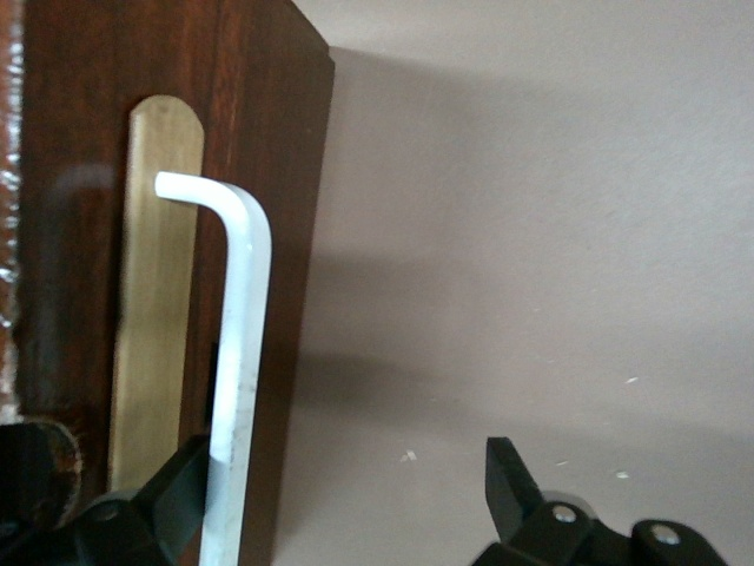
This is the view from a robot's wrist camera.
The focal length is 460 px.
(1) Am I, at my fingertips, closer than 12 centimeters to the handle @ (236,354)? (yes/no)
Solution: Yes.
